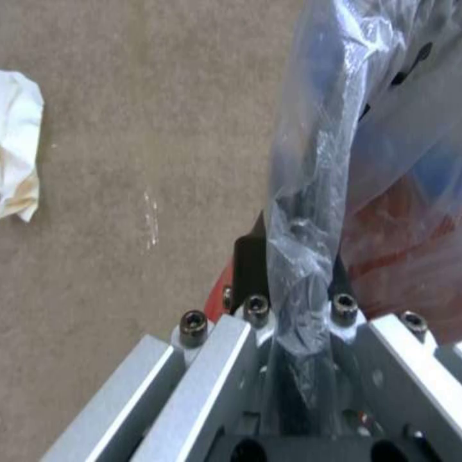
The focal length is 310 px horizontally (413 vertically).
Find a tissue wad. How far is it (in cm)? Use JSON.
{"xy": [10, 145], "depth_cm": 45.0}
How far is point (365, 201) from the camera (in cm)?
18.7
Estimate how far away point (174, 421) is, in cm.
6.3
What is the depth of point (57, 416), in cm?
36.8
